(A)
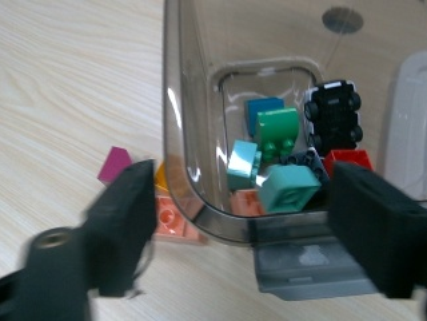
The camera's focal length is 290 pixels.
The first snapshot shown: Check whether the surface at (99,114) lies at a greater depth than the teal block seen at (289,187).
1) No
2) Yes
2) Yes
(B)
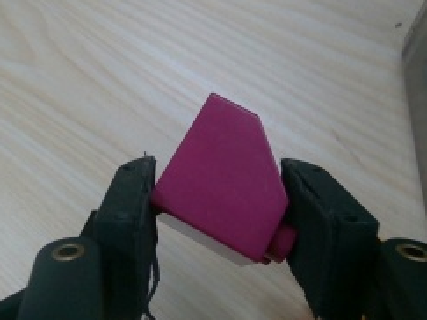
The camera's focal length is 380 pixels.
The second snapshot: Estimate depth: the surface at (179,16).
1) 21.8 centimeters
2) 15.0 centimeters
1) 21.8 centimeters
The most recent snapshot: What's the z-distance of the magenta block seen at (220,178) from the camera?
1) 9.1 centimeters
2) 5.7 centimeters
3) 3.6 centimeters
1) 9.1 centimeters
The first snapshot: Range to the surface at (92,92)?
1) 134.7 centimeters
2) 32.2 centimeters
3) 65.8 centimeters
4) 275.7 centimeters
2) 32.2 centimeters
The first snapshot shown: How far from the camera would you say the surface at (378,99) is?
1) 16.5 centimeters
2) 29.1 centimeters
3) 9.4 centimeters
2) 29.1 centimeters
